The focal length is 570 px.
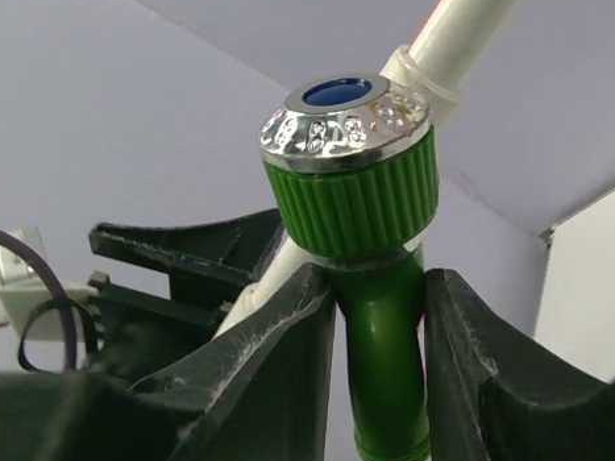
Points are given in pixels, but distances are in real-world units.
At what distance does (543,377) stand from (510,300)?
835mm

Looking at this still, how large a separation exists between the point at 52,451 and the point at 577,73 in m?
0.736

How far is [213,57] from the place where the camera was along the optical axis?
858 mm

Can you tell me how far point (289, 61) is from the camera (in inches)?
32.69

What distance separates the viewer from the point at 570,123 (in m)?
0.715

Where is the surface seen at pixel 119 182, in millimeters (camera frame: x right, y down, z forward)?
(-225, -59, 732)

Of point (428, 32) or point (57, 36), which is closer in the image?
point (428, 32)

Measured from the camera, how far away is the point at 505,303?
0.851m

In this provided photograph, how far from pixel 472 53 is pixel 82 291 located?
0.259 m

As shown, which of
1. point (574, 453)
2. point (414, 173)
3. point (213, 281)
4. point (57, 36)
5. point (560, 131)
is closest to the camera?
point (574, 453)

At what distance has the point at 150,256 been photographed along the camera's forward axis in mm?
346

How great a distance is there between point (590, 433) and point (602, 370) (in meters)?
0.648

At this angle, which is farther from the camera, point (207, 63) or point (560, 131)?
point (207, 63)

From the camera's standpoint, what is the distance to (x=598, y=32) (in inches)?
23.63

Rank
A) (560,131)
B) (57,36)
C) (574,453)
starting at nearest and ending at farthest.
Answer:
(574,453) < (560,131) < (57,36)

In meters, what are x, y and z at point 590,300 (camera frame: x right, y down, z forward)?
(0.359, 0.090, 0.679)

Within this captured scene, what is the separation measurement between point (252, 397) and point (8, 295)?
316 millimetres

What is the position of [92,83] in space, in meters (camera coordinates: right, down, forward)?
(-0.273, -0.191, 0.777)

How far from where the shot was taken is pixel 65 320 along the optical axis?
0.352 metres

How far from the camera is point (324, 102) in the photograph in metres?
0.125

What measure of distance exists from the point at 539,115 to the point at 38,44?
66.1 centimetres

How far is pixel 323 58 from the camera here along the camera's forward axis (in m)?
0.796

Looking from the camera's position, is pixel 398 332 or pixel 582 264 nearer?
pixel 398 332
